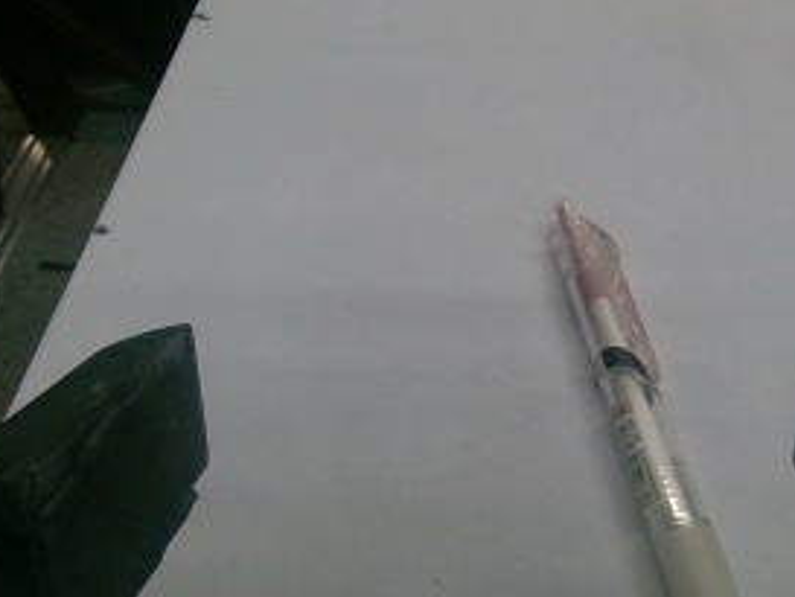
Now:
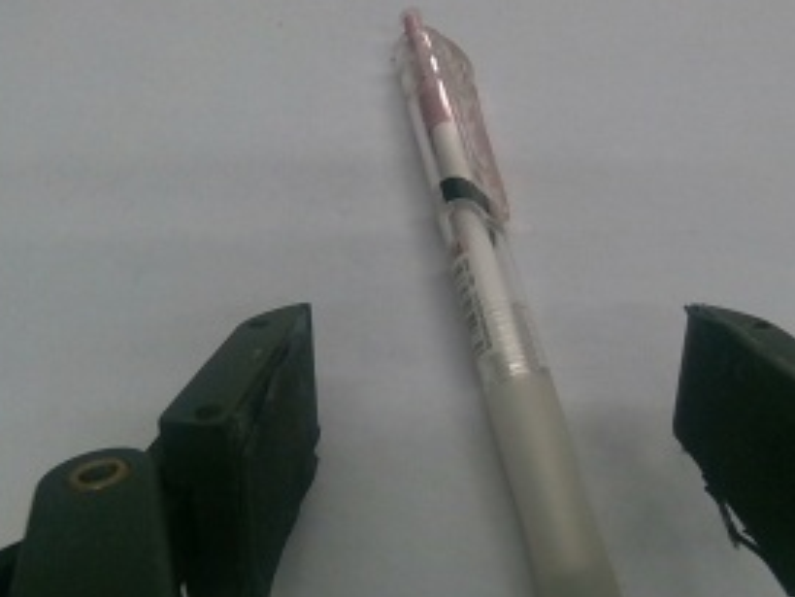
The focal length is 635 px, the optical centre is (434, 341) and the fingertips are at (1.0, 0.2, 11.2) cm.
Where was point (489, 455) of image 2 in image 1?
[658, 594]
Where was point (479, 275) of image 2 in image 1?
[643, 434]
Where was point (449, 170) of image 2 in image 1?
[608, 340]
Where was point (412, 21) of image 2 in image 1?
[566, 211]
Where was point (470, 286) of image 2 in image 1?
[635, 443]
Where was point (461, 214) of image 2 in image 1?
[621, 378]
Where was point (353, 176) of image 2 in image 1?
[520, 340]
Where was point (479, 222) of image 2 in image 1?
[637, 386]
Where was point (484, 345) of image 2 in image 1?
[652, 496]
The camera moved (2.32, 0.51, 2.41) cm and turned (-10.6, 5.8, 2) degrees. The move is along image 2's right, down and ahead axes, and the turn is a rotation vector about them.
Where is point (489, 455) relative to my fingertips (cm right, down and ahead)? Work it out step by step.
Match in image 1: (658, 594)
Lens distortion: small
With the camera's turn undone = (658, 594) rotated by (10.6, -5.8, -2) degrees = (584, 454)
Parallax in x = 584 - 489 = 95 px
Pixels from centre = 584 - 434 = 150 px
Depth = (focal length * move right - pixels from centre * move ahead) / parallax = (635 * 2.32 - 150 * 2.41) / 95 = (1473.2 - 361.5) / 95 = 1111.7 / 95 = 11.7 cm
Right of the camera = (x - centre x) * depth / focal length = (489 - 434) * 11.7 / 635 = 1.0 cm
Down from the camera = (y - centre y) * depth / focal length = (455 - 341) * 11.7 / 635 = 2.1 cm
From the fingertips = (right, down, depth) - fingertips = (1.0, 2.1, 11.7) - (1.0, 0.2, 11.2) = (0.0, 1.9, 0.5) cm
Would the fingertips close on that exact spot? no
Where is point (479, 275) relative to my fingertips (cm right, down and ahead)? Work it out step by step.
Match in image 1: (643, 434)
Lens distortion: small
With the camera's turn undone = (643, 434) rotated by (10.6, -5.8, -2) degrees = (573, 309)
Parallax in x = 573 - 479 = 94 px
Pixels from centre = 573 - 434 = 139 px
Depth = (focal length * move right - pixels from centre * move ahead) / parallax = (635 * 2.32 - 139 * 2.41) / 94 = (1473.2 - 334.99) / 94 = 1138.21 / 94 = 12.1 cm
Right of the camera = (x - centre x) * depth / focal length = (479 - 434) * 12.1 / 635 = 0.9 cm
Down from the camera = (y - centre y) * depth / focal length = (275 - 341) * 12.1 / 635 = -1.3 cm
From the fingertips = (right, down, depth) - fingertips = (0.9, -1.3, 12.1) - (1.0, 0.2, 11.2) = (-0.1, -1.5, 0.9) cm
Would the fingertips close on that exact spot? maybe
